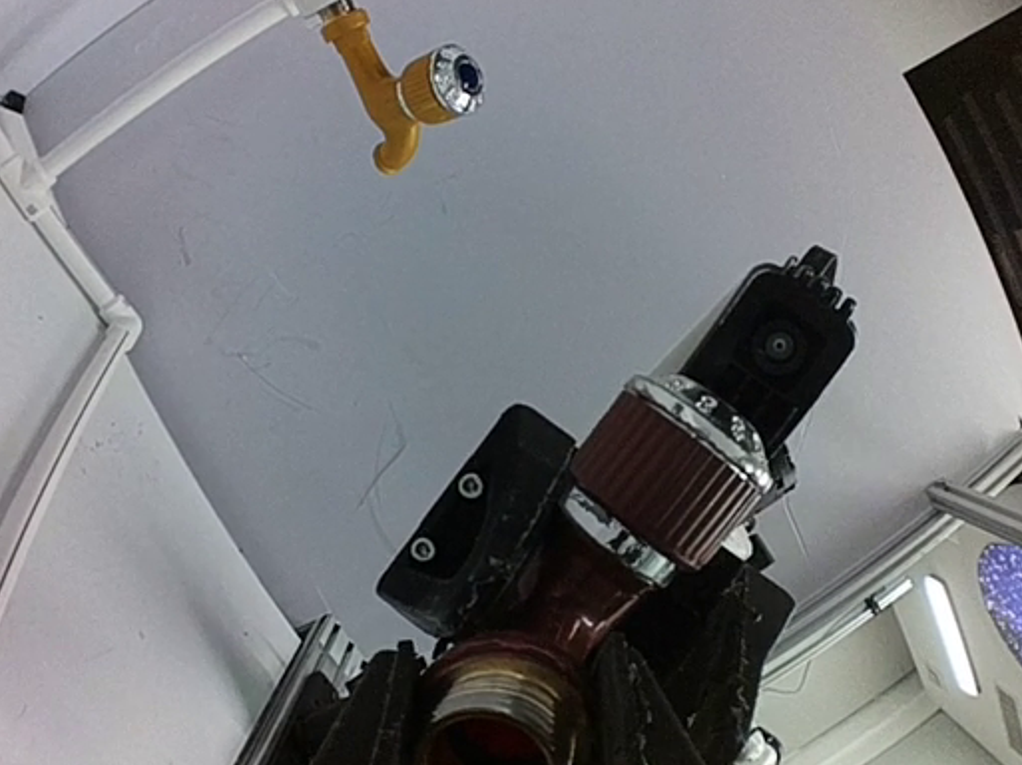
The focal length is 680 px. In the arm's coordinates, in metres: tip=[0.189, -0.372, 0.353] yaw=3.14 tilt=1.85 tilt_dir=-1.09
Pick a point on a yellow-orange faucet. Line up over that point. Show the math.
Yellow-orange faucet: at (439, 84)
Spot straight below the gripper: below the picture
Gap right in the picture ≈ -0.185 m
Gap up in the picture ≈ 0.205 m
Picture right, in the arm's axes = (cos(yaw), sin(yaw)) = (cos(3.14), sin(3.14)) = (-1.000, 0.002)
Picture up, in the arm's axes = (-sin(yaw), cos(yaw)) = (-0.002, -1.000)
Move = gap right × picture right + gap up × picture up = -0.185 × (-1.000, 0.002) + 0.205 × (-0.002, -1.000) = (0.185, -0.205) m
Target = tip + move = (0.189, -0.372) + (0.185, -0.205) = (0.374, -0.577) m
Length of the move = √(0.185² + (-0.205)²) = 0.276 m
Lined up before moving (within 0.02 m)? 0.276 ≥ 0.02, so no
